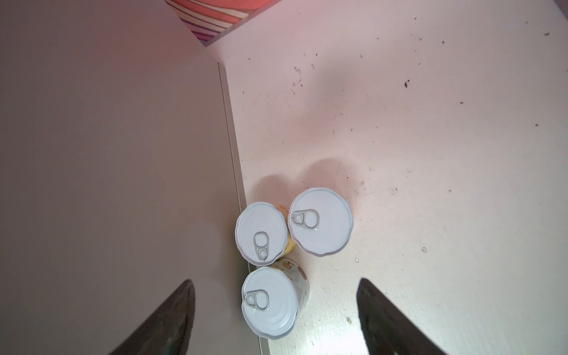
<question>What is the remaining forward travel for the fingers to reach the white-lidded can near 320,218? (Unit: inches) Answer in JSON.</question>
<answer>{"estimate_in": 4.9}</answer>
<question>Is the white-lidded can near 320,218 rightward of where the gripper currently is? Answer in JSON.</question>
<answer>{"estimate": true}</answer>
